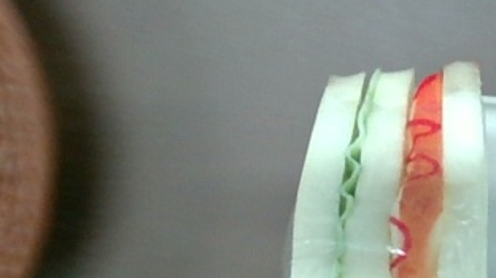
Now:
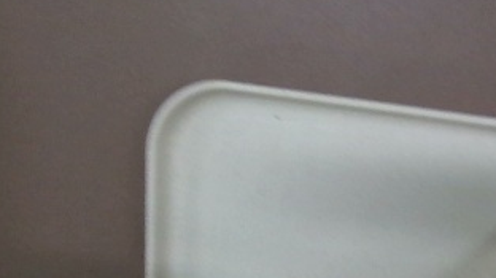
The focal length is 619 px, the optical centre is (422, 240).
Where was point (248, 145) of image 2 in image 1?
hidden
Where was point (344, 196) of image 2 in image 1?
out of view
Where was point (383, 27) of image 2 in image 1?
out of view
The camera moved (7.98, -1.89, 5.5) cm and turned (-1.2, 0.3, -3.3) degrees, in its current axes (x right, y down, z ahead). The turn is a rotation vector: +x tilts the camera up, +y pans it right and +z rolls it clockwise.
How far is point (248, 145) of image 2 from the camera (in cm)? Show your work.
Match in image 1: hidden, so can't triangulate
Depth by eye ≈ 27.6 cm
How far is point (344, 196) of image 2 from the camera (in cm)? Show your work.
Match in image 1: out of view, so can't triangulate
Depth by eye ≈ 28.1 cm
